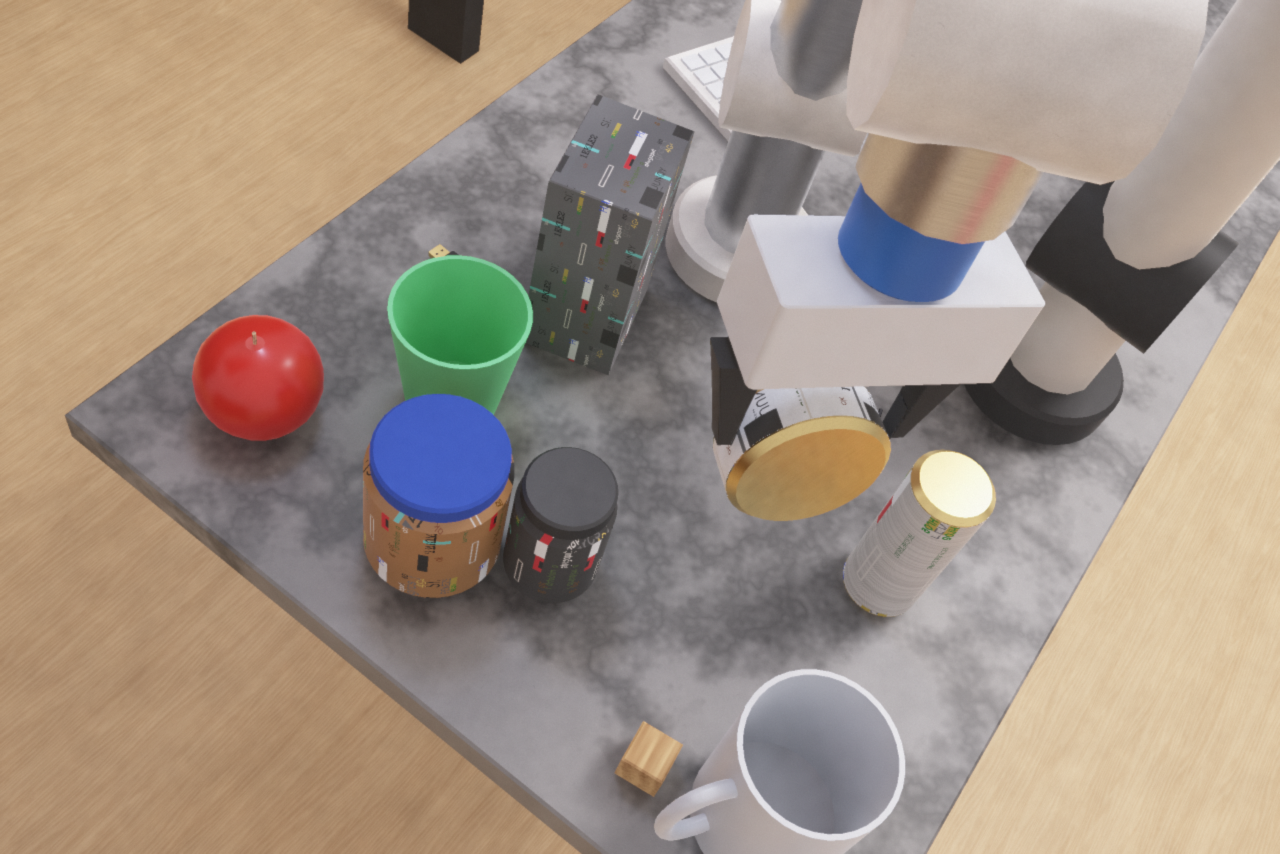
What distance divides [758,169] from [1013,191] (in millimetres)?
420

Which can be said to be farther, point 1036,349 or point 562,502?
point 1036,349

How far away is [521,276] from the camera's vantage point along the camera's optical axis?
3.039 feet

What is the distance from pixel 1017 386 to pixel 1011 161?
19.62 inches

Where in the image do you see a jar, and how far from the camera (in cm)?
(436, 494), 68.7 cm

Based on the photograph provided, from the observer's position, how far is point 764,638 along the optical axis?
798 mm

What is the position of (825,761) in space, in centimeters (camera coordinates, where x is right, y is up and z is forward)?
(11.1, -20.0, 73.6)

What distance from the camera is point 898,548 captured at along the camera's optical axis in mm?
755

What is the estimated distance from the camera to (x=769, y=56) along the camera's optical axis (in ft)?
2.573

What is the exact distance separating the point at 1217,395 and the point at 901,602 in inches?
56.64

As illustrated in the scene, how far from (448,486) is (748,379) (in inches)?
9.20

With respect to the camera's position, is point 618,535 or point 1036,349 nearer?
point 618,535

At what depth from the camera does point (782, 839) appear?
2.071 ft

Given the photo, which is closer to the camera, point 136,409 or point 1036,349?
point 136,409

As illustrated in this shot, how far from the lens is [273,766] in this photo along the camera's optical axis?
140.3 centimetres

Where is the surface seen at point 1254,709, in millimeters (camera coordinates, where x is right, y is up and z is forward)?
(845, -388, 1689)

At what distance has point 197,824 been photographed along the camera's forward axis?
1.354 m

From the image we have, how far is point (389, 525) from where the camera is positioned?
703 mm
